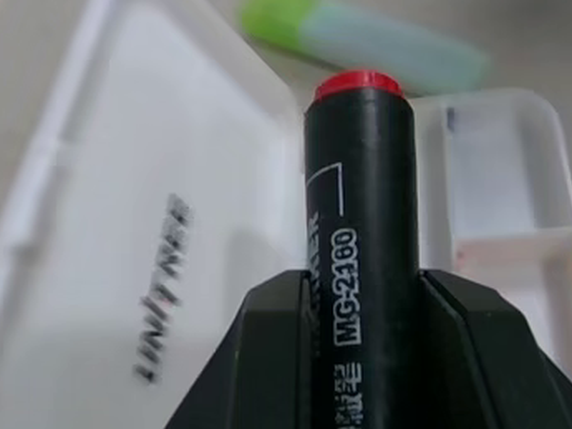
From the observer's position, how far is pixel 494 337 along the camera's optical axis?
0.240ft

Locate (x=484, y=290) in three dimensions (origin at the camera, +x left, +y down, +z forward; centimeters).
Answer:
(-2.7, 1.0, 8.8)

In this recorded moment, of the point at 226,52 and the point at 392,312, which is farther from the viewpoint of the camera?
the point at 226,52

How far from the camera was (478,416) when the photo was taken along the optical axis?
2.54 inches

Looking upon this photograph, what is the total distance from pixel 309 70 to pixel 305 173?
0.586ft

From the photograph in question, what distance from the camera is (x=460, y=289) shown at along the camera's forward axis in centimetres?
8.8

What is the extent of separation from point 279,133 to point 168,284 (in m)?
0.087

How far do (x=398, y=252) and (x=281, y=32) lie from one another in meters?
0.214

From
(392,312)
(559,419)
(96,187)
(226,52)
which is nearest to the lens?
(559,419)

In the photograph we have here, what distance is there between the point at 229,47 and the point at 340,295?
0.155 m

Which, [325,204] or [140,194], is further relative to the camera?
[140,194]

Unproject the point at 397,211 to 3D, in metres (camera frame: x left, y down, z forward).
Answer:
(-0.017, 0.000, 0.098)

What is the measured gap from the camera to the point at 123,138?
0.583ft

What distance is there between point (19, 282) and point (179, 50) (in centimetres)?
9.9

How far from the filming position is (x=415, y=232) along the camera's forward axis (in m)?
0.100

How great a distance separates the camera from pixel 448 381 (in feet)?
0.251

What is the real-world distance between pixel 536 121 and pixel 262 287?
166 mm

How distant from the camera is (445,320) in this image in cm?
8.1

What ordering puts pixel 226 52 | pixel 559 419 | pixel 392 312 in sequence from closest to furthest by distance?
1. pixel 559 419
2. pixel 392 312
3. pixel 226 52

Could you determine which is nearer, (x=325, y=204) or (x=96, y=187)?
(x=325, y=204)

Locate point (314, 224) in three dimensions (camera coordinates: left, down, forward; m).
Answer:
(-0.004, 0.002, 0.100)

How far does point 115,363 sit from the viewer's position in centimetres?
15.3

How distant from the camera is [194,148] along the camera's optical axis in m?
0.201
